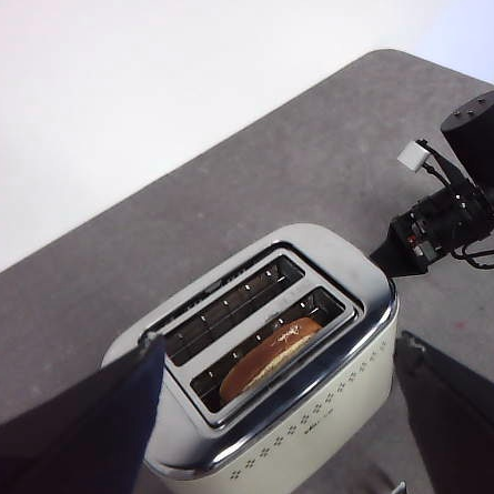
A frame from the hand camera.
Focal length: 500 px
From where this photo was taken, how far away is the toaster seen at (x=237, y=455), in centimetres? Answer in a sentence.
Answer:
The distance between the lens and the toaster seen at (x=237, y=455) is 36.4cm.
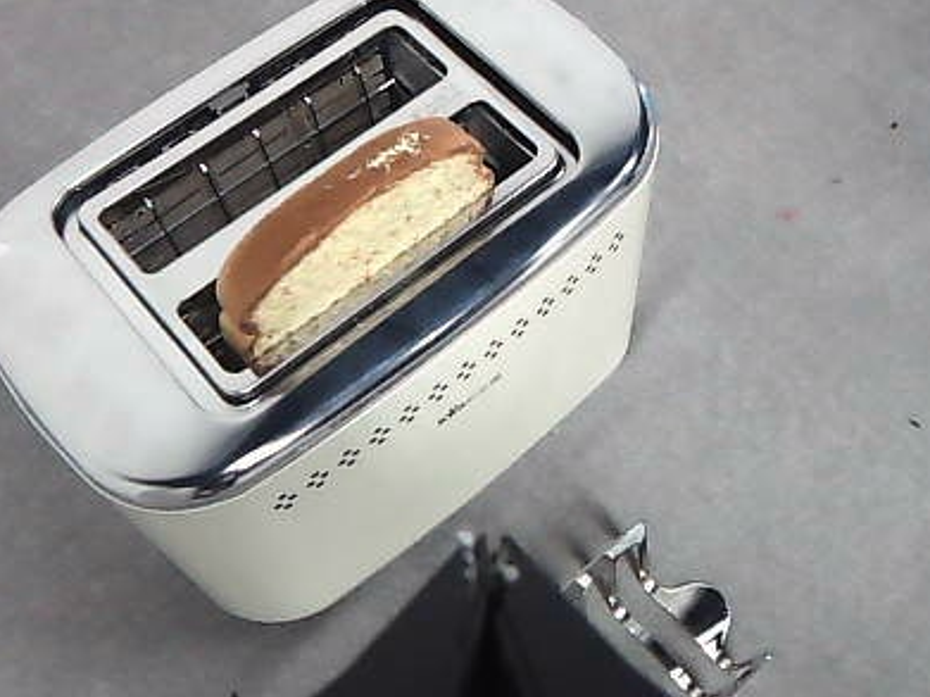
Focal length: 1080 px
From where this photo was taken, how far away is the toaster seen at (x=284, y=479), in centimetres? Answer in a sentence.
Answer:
The distance between the lens and the toaster seen at (x=284, y=479) is 36.6cm.
